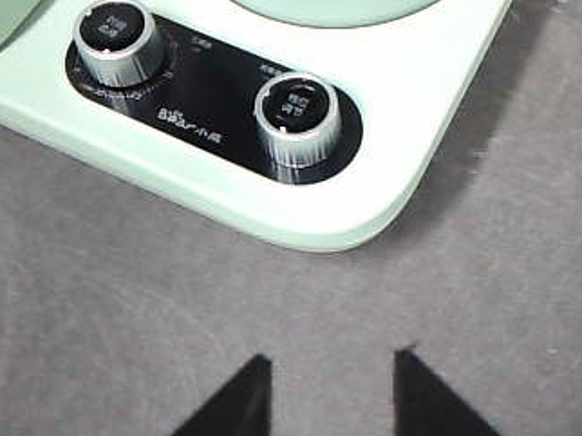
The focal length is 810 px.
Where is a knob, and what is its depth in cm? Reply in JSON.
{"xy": [120, 44], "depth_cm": 32.9}
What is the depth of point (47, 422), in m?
0.333
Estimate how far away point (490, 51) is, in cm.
41.5
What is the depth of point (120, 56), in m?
0.327
